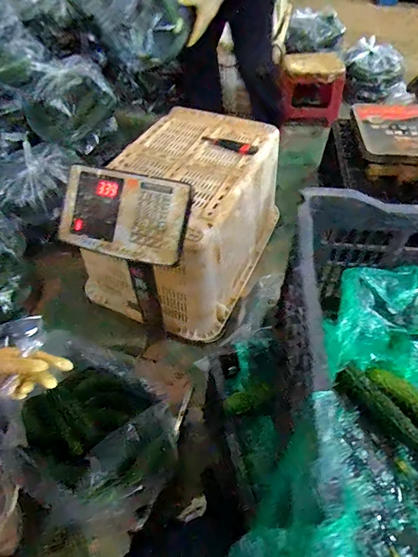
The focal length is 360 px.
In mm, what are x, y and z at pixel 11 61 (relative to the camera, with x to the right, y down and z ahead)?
(-612, -669, 1111)

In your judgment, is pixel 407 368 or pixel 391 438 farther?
pixel 407 368

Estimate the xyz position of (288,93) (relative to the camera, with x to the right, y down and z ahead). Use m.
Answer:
(0.388, -0.910, 1.764)

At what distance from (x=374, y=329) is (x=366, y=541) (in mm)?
242

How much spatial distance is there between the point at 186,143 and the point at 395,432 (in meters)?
0.952

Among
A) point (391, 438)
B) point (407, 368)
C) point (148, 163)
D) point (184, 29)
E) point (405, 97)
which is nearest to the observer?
point (391, 438)

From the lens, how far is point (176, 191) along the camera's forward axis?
62.3 centimetres

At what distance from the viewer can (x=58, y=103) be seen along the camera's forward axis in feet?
3.868

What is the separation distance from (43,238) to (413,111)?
4.222 feet

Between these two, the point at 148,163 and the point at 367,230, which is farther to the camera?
the point at 148,163

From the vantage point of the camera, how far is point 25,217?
1.093 metres

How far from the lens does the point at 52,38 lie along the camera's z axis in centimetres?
192.3

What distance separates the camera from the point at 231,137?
108.6cm

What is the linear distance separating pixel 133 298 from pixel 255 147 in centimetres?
57.3

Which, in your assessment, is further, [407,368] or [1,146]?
[1,146]

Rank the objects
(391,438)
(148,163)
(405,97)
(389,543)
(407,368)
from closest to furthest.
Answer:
(389,543), (391,438), (407,368), (148,163), (405,97)

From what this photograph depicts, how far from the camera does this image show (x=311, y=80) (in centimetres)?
169.8

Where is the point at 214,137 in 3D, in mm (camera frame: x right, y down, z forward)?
(16, -429, 1092)

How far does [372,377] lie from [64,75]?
4.229 feet

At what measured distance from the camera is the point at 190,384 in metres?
0.850

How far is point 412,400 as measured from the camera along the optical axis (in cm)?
47.4

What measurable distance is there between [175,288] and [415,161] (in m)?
0.808

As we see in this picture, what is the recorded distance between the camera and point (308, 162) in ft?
5.232
